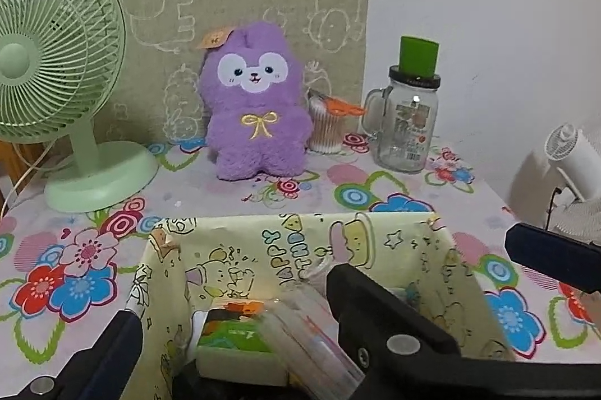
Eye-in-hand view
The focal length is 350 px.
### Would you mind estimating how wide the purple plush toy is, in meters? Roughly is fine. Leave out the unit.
0.12

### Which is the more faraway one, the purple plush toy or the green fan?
purple plush toy

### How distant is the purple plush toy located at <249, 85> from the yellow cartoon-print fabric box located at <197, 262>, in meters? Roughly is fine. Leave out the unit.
0.26

